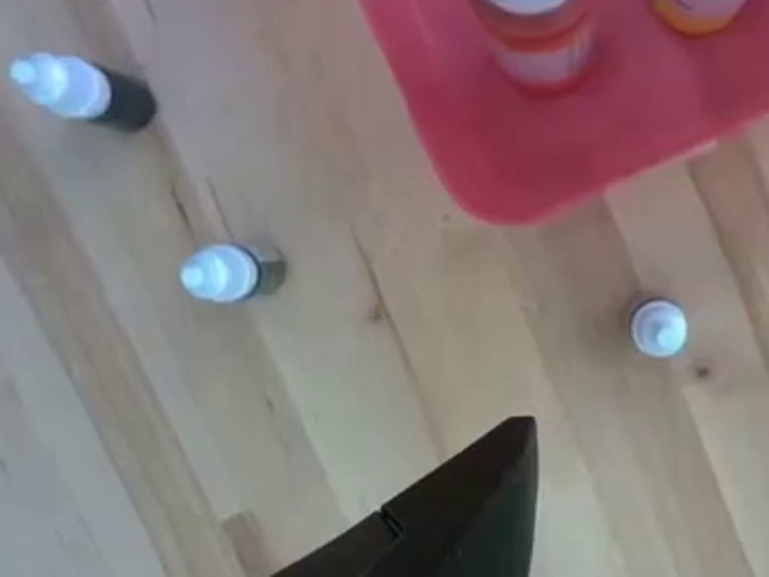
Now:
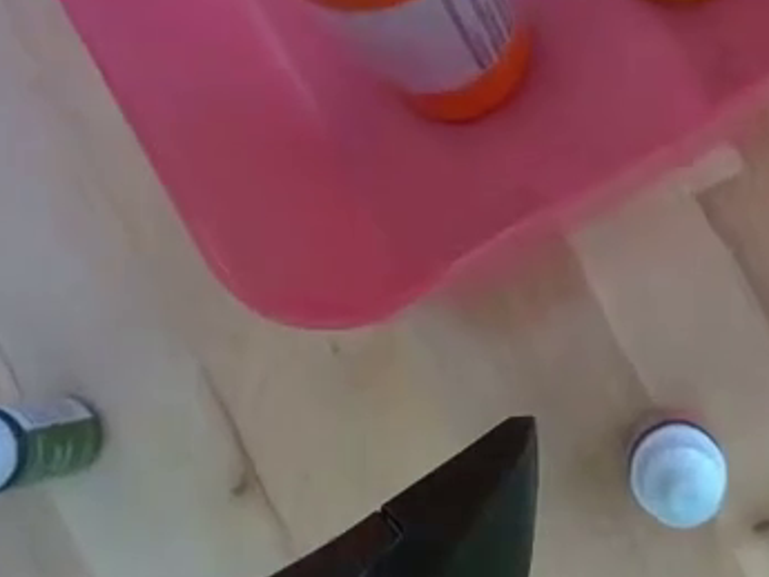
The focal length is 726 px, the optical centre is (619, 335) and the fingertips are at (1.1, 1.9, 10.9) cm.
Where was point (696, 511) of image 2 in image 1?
[669, 346]
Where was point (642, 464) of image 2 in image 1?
[640, 318]
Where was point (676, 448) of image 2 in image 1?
[661, 311]
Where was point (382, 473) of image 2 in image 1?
[469, 317]
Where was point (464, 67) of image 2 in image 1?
[564, 75]
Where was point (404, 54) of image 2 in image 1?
[538, 70]
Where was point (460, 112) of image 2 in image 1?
[550, 94]
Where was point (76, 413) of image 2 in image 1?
[274, 255]
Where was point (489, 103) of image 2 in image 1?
[567, 88]
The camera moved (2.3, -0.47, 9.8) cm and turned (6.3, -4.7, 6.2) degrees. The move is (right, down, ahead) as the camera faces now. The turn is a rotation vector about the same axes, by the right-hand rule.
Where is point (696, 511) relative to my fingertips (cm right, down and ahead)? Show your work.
Match in image 1: (669, 346)
Lens distortion: small
With the camera's turn undone = (669, 346) rotated by (-6.3, 4.7, -6.2) degrees = (735, 418)
Parallax in y = 418 − 511 = -93 px
Pixels from centre = 418 − 335 = 83 px
Depth = (focal length × move down − pixels from centre × move ahead) ÷ parallax = (726 × (-0.47) − 83 × 9.8) ÷ (-93) = (-341.22 − 813.4) ÷ (-93) = -1154.62 ÷ (-93) = 12.4 cm
Right of the camera = (x − centre x) × depth ÷ focal length = (696 − 619) × 12.4 ÷ 726 = 1.3 cm
Down from the camera = (y − centre y) × depth ÷ focal length = (511 − 335) × 12.4 ÷ 726 = 3.0 cm
Offset = (right, down, depth) − fingertips = (1.3, 3.0, 12.4) − (1.1, 1.9, 10.9) = (0.2, 1.1, 1.5) cm
Is that point where the fingertips would close? maybe
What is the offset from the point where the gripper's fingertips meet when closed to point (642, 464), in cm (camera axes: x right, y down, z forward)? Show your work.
Match in image 1: (640, 318)
Lens distortion: small
With the camera's turn undone = (640, 318) rotated by (-6.3, 4.7, -6.2) degrees = (702, 393)
Parallax in y = 393 − 464 = -71 px
Pixels from centre = 393 − 335 = 58 px
Depth = (focal length × move down − pixels from centre × move ahead) ÷ parallax = (726 × (-0.47) − 58 × 9.8) ÷ (-71) = (-341.22 − 568.4) ÷ (-71) = -909.62 ÷ (-71) = 12.8 cm
Right of the camera = (x − centre x) × depth ÷ focal length = (642 − 619) × 12.8 ÷ 726 = 0.4 cm
Down from the camera = (y − centre y) × depth ÷ focal length = (464 − 335) × 12.8 ÷ 726 = 2.3 cm
Offset = (right, down, depth) − fingertips = (0.4, 2.3, 12.8) − (1.1, 1.9, 10.9) = (-0.7, 0.4, 1.9) cm
Is that point where the fingertips would close? no
